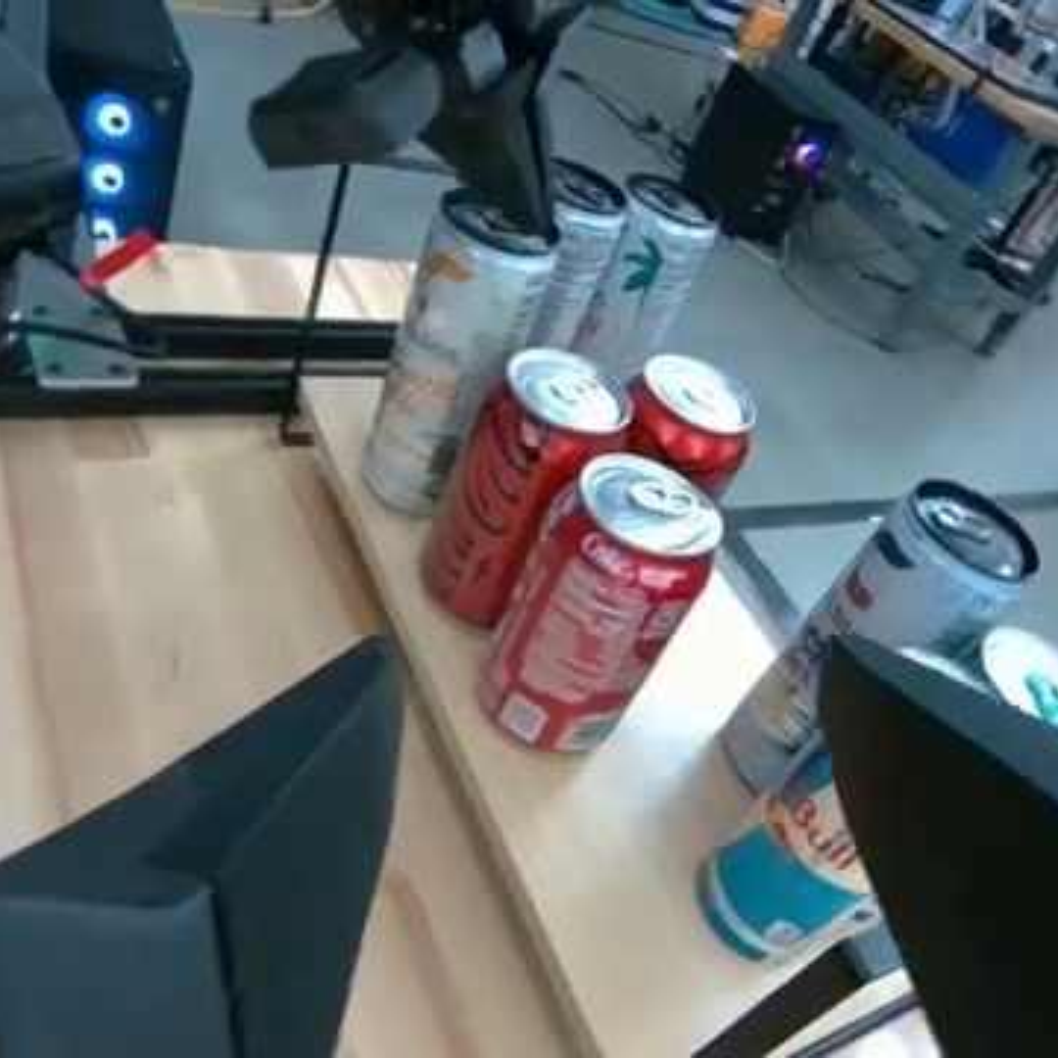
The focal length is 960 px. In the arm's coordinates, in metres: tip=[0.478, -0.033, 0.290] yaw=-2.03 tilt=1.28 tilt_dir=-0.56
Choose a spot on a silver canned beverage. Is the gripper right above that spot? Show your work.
Silver canned beverage: pixel (486, 263)
Spot straight below the gripper: below the picture
Gap right in the picture ≈ -0.007 m
Gap up in the picture ≈ 0.305 m
Picture right, in the arm's axes = (cos(yaw), sin(yaw)) = (cos(-2.03), sin(-2.03)) = (-0.443, -0.896)
Picture up, in the arm's axes = (-sin(yaw), cos(yaw)) = (0.896, -0.443)
Move = gap right * picture right + gap up * picture up = -0.007 * (-0.443, -0.896) + 0.305 * (0.896, -0.443) = (0.276, -0.129) m
Target = tip + move = (0.478, -0.033) + (0.276, -0.129) = (0.754, -0.162) m
Distance to move = sqrt(0.276^2 + (-0.129)^2) = 0.305 m
Lined up (within 0.02 m)? 0.305 >= 0.02, so no
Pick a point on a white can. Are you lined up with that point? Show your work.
White can: pixel (671, 233)
Spot straight below the gripper: below the picture
Gap right in the picture ≈ 0.085 m
Gap up in the picture ≈ 0.400 m
Picture right, in the arm's axes = (cos(yaw), sin(yaw)) = (cos(-2.03), sin(-2.03)) = (-0.443, -0.896)
Picture up, in the arm's axes = (-sin(yaw), cos(yaw)) = (0.896, -0.443)
Move = gap right * picture right + gap up * picture up = 0.085 * (-0.443, -0.896) + 0.400 * (0.896, -0.443) = (0.321, -0.253) m
Target = tip + move = (0.478, -0.033) + (0.321, -0.253) = (0.799, -0.286) m
Distance to move = sqrt(0.321^2 + (-0.253)^2) = 0.409 m
Lined up (within 0.02 m)? 0.409 >= 0.02, so no
